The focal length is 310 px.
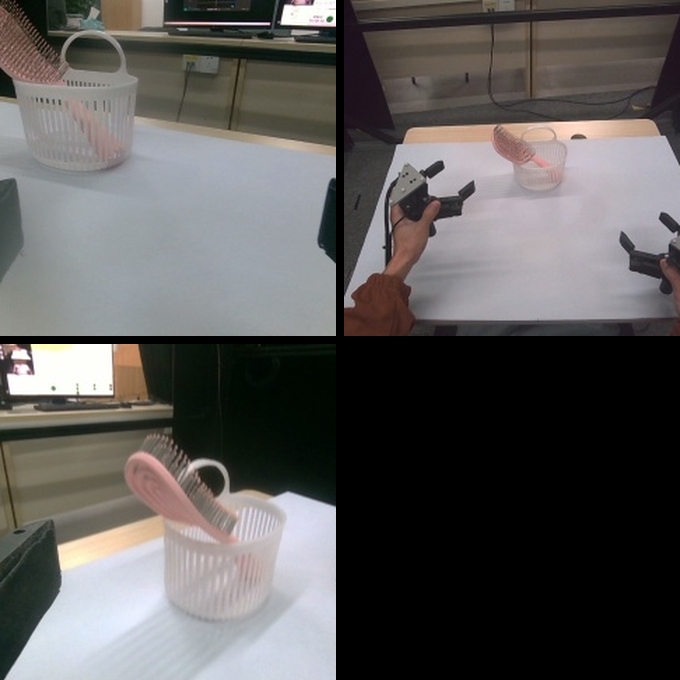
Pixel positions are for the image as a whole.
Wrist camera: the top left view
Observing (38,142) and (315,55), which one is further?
(315,55)

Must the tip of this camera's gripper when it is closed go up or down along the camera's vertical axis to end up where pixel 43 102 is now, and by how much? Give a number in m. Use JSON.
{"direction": "up", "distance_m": 0.071}

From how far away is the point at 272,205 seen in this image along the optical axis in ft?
0.963

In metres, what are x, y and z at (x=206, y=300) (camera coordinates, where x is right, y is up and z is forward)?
(0.024, -0.082, 0.192)

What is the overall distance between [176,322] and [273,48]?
135.8 cm

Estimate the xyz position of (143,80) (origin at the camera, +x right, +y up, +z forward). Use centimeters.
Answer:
(-13.0, 45.4, 157.0)

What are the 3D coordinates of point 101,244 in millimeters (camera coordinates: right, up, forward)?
(-51, -59, 230)

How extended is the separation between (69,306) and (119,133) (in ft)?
0.630

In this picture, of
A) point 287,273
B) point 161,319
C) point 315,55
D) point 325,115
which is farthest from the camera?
point 325,115

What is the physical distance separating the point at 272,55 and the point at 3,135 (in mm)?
1246

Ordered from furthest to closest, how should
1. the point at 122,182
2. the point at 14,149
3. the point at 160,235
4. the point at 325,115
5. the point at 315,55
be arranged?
1. the point at 325,115
2. the point at 315,55
3. the point at 14,149
4. the point at 122,182
5. the point at 160,235

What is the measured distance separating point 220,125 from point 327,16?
2.322 feet

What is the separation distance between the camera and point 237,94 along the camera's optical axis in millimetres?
1483

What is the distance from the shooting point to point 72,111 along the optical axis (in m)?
0.294

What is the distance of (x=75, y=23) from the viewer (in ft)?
6.446

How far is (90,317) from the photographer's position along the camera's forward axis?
0.573 ft

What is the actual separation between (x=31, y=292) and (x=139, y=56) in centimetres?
147.8

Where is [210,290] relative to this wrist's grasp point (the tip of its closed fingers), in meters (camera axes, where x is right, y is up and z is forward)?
(0.028, -0.073, 0.086)

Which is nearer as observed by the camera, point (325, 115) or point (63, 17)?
point (325, 115)

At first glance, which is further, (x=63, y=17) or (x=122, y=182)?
(x=63, y=17)

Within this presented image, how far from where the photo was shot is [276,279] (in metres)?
0.212

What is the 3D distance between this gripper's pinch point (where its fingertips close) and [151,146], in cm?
29.5

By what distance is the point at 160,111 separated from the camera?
1622mm

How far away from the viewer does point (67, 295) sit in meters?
0.186

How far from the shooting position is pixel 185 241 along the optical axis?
24.0cm

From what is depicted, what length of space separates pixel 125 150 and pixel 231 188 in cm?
12.6

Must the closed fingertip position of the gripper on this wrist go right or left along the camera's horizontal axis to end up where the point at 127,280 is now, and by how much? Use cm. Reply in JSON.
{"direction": "left", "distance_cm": 2.6}
